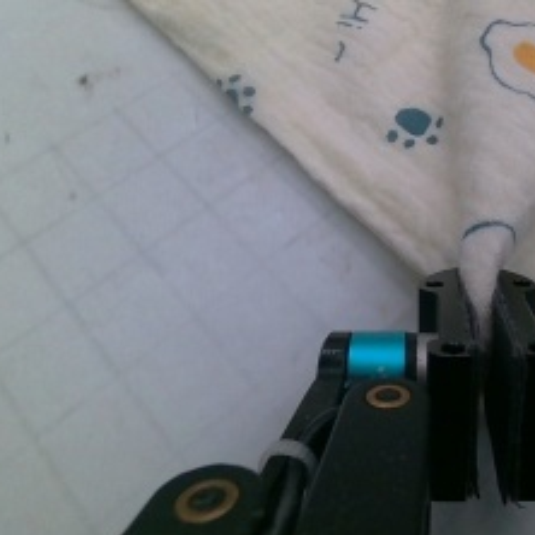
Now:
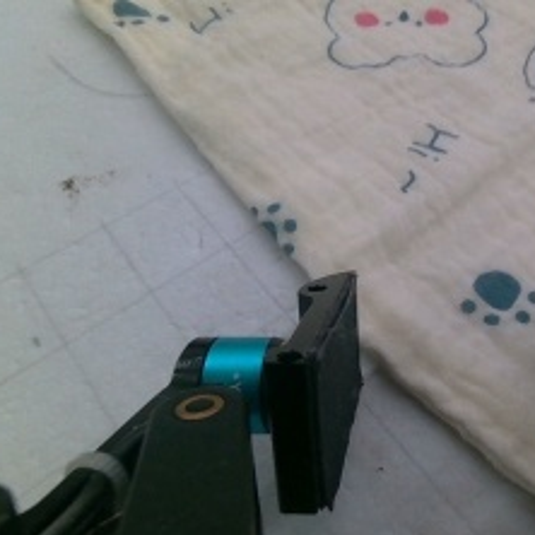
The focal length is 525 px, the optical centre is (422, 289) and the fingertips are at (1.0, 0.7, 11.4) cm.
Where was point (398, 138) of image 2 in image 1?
[329, 16]
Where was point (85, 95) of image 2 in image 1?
[85, 9]
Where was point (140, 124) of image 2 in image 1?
[132, 30]
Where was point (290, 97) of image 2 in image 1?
out of view
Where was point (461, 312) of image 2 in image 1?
[387, 141]
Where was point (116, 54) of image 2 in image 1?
out of view
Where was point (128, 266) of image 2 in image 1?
[140, 139]
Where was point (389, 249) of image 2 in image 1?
[333, 105]
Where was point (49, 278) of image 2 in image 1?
[77, 151]
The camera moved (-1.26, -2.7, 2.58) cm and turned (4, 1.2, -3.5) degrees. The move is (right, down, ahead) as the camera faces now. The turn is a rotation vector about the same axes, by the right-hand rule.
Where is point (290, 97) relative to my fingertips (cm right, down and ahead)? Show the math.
Match in image 1: out of view, so can't triangulate
Depth by eye ≈ 15.4 cm
Right of the camera = (x − centre x) × depth ÷ focal length = (290 − 422) × 15.4 ÷ 525 = -3.9 cm
Down from the camera = (y − centre y) × depth ÷ focal length = (97 − 289) × 15.4 ÷ 525 = -5.6 cm
Offset = (right, down, depth) − fingertips = (-3.9, -5.6, 15.4) − (1.0, 0.7, 11.4) = (-4.9, -6.3, 4.0) cm
Between the fingers? no
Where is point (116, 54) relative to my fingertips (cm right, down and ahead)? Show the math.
Match in image 1: out of view, so can't triangulate
Depth by eye ≈ 16.1 cm
Right of the camera = (x − centre x) × depth ÷ focal length = (116 − 422) × 16.1 ÷ 525 = -9.4 cm
Down from the camera = (y − centre y) × depth ÷ focal length = (54 − 289) × 16.1 ÷ 525 = -7.2 cm
Offset = (right, down, depth) − fingertips = (-9.4, -7.2, 16.1) − (1.0, 0.7, 11.4) = (-10.4, -7.9, 4.7) cm
Between the fingers? no
